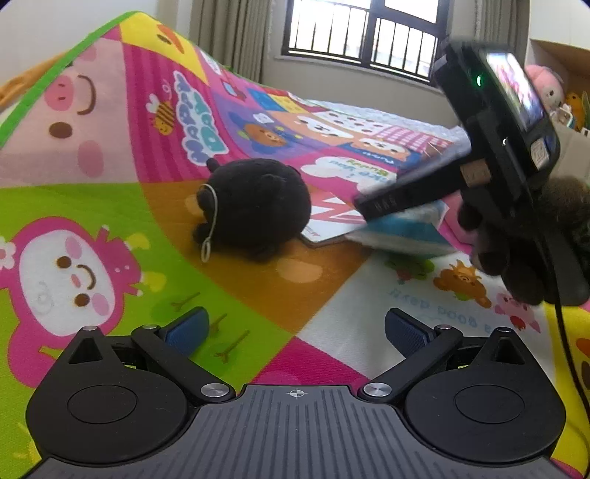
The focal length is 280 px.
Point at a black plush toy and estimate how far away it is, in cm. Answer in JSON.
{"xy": [254, 203], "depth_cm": 18.9}
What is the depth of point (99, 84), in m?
0.178
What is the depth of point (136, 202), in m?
0.203
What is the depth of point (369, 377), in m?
0.139
